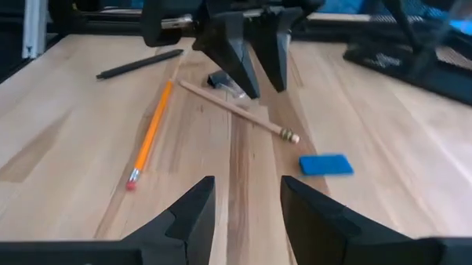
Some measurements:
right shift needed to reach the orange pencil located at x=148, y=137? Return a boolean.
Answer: false
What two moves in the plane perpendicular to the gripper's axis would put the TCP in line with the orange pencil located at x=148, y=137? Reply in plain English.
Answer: Move the gripper 9.2 cm to the left and 3.3 cm down.
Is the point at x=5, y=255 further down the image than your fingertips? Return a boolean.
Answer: True.
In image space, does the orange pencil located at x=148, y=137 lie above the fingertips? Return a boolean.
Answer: True.
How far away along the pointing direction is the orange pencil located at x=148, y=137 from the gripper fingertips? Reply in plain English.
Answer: About 15.0 cm, forward only.
